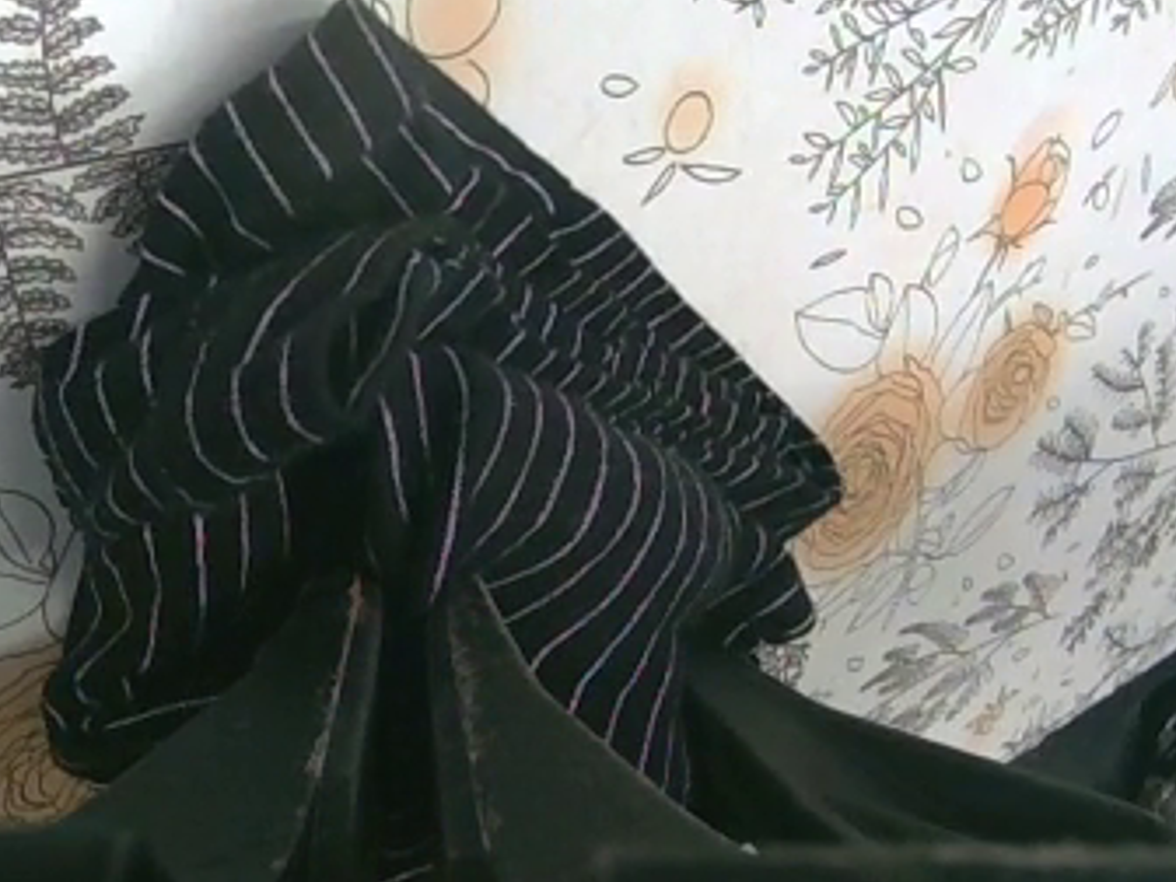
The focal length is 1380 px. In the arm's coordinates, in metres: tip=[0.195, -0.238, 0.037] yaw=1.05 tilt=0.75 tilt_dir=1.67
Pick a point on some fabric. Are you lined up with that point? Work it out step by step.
Fabric: pixel (390, 358)
Spot straight below the gripper: (289, 515)
Gap right in the picture ~ -0.001 m
Gap up in the picture ~ 0.028 m
Picture right, in the arm's axes = (cos(yaw), sin(yaw)) = (cos(1.05), sin(1.05)) = (0.498, 0.867)
Picture up, in the arm's axes = (-sin(yaw), cos(yaw)) = (-0.867, 0.498)
Move = gap right * picture right + gap up * picture up = -0.001 * (0.498, 0.867) + 0.028 * (-0.867, 0.498) = (-0.025, 0.013) m
Goal = tip + move = (0.195, -0.238) + (-0.025, 0.013) = (0.170, -0.225) m
Distance to move = sqrt((-0.025)**2 + 0.013**2) = 0.028 m
Lined up (within 0.02 m)? 0.028 >= 0.02, so no
